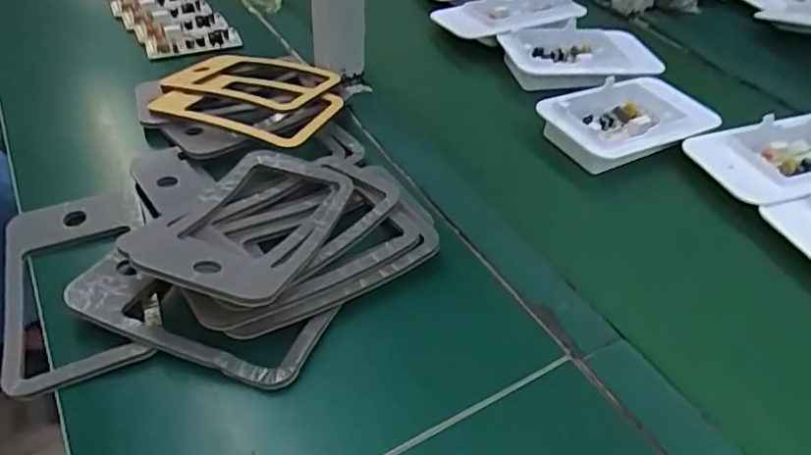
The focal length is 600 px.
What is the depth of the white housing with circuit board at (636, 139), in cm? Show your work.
Edges: (536, 106), (721, 124)
True size ~ 18.7 cm
Size in pixels = sqrt((721 - 536)**2 + (124 - 106)**2) = 186 px
Distance = focal length * true size / size in pixels = 600 * 18.7 / 186 = 60.3 cm
